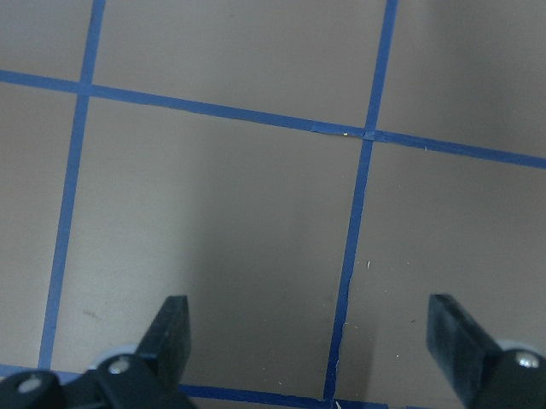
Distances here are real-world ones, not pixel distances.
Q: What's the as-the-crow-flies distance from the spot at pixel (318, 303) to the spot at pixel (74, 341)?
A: 21 cm
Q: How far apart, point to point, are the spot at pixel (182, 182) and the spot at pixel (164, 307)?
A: 21 cm
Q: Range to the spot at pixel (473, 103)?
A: 36 cm
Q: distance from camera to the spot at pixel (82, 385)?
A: 10 cm
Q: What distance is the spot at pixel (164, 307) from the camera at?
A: 14 cm
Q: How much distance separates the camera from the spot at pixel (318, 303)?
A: 35 cm
